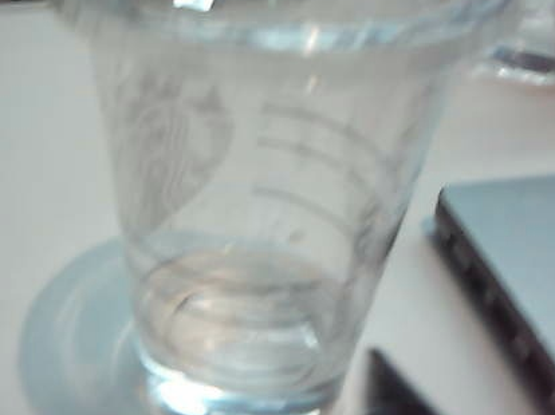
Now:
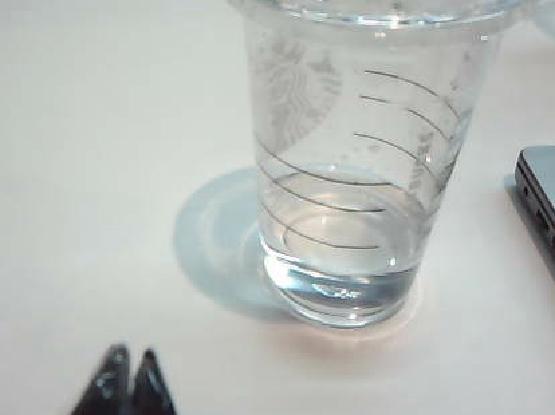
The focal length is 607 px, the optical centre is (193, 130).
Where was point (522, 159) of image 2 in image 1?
[445, 201]
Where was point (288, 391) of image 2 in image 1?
out of view
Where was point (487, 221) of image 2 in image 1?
[410, 282]
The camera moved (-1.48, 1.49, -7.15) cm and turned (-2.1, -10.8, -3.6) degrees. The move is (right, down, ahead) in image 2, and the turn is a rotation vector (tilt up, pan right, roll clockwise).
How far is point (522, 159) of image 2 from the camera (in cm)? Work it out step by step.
Same point in image 1: (445, 201)
Lens distortion: small
With the camera's turn undone = (445, 201) rotated by (2.1, 10.8, 3.6) degrees = (586, 206)
Disparity in x = 586 - 522 = 64 px
Pixels from centre = 586 - 193 = 393 px
Depth = (focal length * move right - pixels from centre * move ahead) / disparity = (607 * (-1.48) - 393 * (-7.15)) / 64 = (-898.36 - (-2809.95)) / 64 = 1911.59 / 64 = 29.9 cm
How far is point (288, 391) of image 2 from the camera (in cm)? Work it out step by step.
Same point in image 1: out of view, so can't triangulate
Depth by eye ≈ 23.2 cm
